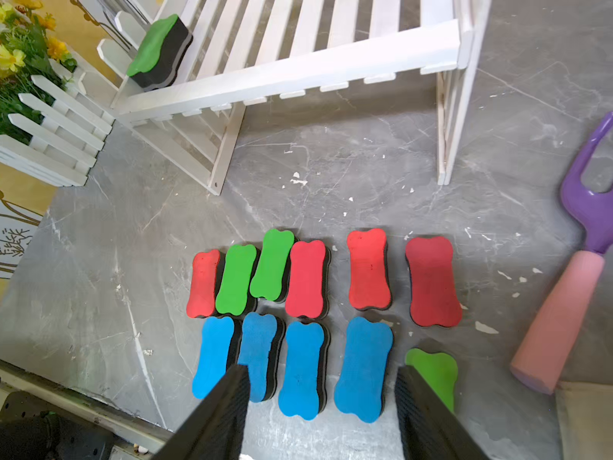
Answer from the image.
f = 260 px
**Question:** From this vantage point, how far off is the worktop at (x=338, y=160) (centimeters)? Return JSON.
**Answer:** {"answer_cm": 31.2}

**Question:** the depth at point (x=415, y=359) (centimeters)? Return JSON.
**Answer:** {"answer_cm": 19.7}

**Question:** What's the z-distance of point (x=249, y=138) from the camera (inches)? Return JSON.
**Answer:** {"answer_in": 14.9}

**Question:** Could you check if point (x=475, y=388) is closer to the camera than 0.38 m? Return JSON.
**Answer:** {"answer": true}

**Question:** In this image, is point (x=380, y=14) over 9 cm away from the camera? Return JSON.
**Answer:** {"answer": true}

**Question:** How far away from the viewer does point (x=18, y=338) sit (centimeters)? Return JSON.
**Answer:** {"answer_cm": 39.7}

